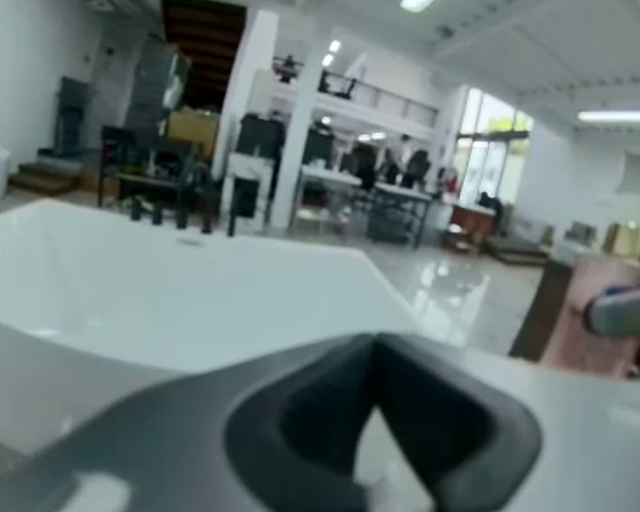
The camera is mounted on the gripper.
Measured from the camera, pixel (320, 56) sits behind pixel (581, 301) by 247 cm.
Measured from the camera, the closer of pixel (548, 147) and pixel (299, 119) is pixel (299, 119).
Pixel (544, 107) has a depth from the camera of 322 cm.
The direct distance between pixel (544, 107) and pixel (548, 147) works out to 156 cm.
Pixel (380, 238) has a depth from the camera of 365 cm.
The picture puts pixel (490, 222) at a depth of 358 cm.
